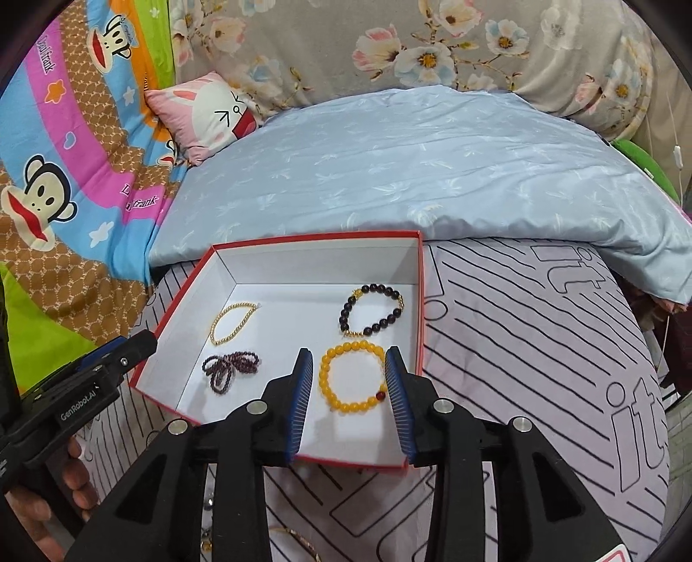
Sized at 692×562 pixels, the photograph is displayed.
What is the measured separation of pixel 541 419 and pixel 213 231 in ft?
1.462

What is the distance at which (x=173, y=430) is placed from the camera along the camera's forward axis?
0.199 ft

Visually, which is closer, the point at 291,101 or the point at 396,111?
the point at 396,111

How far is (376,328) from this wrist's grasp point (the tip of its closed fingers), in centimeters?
10.7

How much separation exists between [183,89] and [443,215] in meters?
0.907

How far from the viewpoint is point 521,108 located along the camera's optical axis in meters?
0.608

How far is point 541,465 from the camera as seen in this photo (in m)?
0.047

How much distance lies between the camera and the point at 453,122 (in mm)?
523

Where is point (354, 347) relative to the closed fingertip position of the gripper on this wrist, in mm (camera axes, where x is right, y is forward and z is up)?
(5, 96, -12)

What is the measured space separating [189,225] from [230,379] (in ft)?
0.991

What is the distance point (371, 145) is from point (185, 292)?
0.425 m

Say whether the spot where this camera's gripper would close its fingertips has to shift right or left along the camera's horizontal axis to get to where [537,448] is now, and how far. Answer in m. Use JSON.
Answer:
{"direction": "right", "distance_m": 0.053}

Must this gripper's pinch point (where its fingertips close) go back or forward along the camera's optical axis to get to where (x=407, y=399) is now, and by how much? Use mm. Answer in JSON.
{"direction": "back", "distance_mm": 45}

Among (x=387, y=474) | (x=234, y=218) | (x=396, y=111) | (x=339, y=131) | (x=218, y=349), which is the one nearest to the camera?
(x=387, y=474)

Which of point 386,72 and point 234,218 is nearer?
point 234,218

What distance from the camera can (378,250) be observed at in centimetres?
24.1

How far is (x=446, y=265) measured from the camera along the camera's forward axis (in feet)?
0.888

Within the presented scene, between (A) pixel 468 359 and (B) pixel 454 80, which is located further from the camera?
(B) pixel 454 80

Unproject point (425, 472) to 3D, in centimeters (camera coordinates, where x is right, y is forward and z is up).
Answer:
(5.4, 14.8, -12.5)

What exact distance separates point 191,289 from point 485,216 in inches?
13.16

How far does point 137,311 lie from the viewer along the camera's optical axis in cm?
35.1

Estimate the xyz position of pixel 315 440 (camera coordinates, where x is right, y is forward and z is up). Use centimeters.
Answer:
(-2.4, 18.0, -11.3)

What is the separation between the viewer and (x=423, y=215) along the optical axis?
0.926ft

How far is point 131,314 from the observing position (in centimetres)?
34.9

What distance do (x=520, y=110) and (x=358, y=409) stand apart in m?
0.982

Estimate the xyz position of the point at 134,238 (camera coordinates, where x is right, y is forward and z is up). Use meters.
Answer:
(-0.400, 0.379, 0.098)

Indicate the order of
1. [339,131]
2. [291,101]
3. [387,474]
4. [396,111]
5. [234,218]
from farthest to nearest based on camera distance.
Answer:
[291,101] > [396,111] > [339,131] > [234,218] > [387,474]
